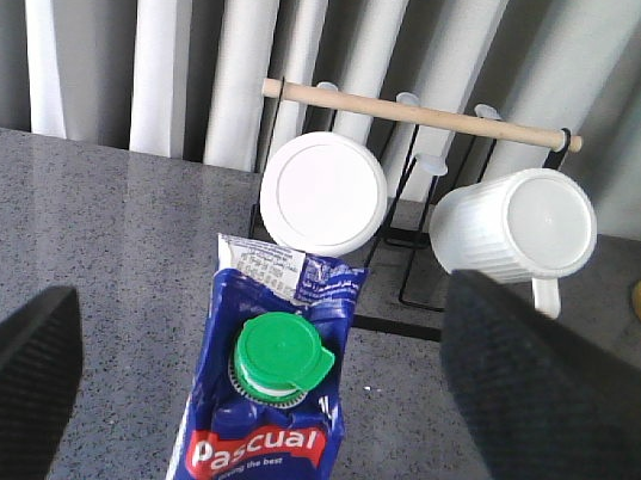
**Question:** From the camera's view, is it untrue that the white mug is not to the right of the green cap at [283, 361]?
**Answer:** yes

**Question:** If this photo were flipped horizontally, left to right, would the green cap at [283, 361] be on the left or right side of the white mug?
**Answer:** right

